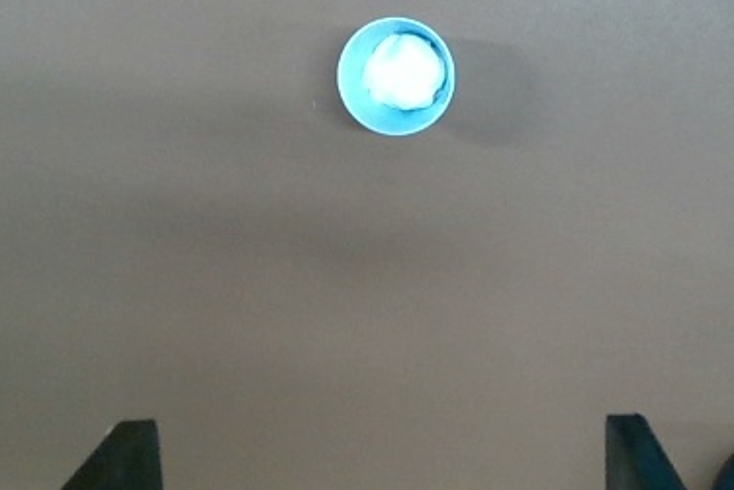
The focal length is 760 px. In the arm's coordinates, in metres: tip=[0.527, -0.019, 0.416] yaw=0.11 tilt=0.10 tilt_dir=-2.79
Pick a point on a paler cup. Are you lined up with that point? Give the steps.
Paler cup: at (394, 73)
Spot straight below the gripper: (468, 152)
Error right in the picture ≈ -0.052 m
Error up in the picture ≈ 0.060 m
Picture right, in the arm's axes = (cos(yaw), sin(yaw)) = (cos(0.11), sin(0.11)) = (0.994, 0.110)
Picture up, in the arm's axes = (-sin(yaw), cos(yaw)) = (-0.110, 0.994)
Move = error right · picture right + error up · picture up = -0.052 · (0.994, 0.110) + 0.060 · (-0.110, 0.994) = (-0.058, 0.054) m
Goal = tip + move = (0.527, -0.019) + (-0.058, 0.054) = (0.469, 0.035) m
Length of the move = √((-0.058)² + 0.054²) = 0.079 m
Lined up (within 0.02 m)? 0.079 ≥ 0.02, so no
